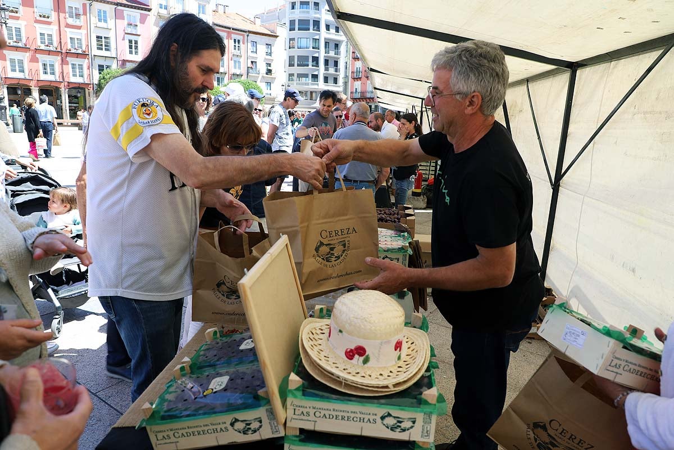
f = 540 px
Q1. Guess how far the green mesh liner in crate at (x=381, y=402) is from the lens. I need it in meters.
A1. 1.15 m

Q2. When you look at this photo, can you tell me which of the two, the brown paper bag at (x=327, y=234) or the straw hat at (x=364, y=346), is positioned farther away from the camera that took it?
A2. The brown paper bag

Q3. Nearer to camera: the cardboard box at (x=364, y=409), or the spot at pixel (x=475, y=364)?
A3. The cardboard box at (x=364, y=409)

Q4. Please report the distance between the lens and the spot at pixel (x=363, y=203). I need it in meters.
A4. 1.82 m

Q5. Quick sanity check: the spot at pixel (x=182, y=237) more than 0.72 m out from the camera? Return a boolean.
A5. True

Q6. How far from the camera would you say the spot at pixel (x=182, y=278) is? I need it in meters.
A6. 1.72 m

